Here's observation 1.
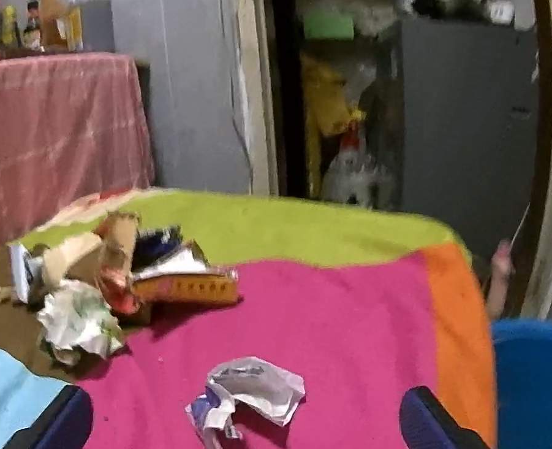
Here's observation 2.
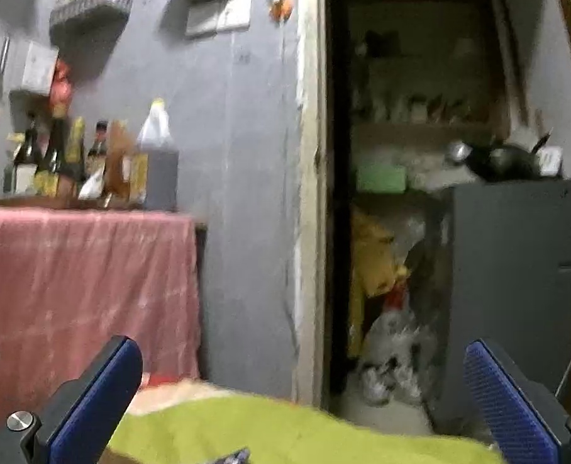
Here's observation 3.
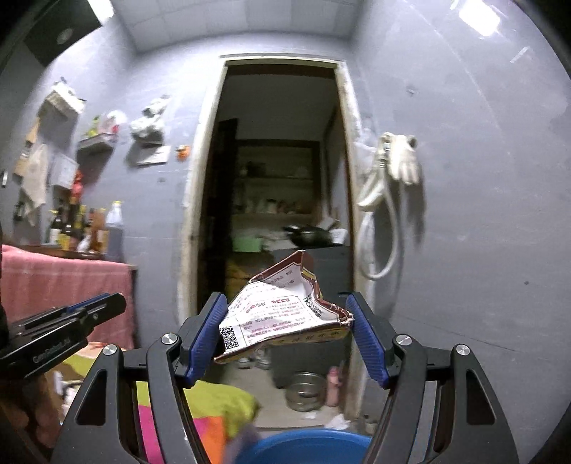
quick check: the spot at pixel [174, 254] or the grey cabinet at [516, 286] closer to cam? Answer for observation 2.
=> the spot at pixel [174, 254]
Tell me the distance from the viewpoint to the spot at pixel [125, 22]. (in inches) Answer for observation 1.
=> 28.6 inches
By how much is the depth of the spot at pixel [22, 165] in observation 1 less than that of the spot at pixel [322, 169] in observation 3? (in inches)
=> 66.3 inches
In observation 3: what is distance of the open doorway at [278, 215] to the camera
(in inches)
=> 84.0 inches
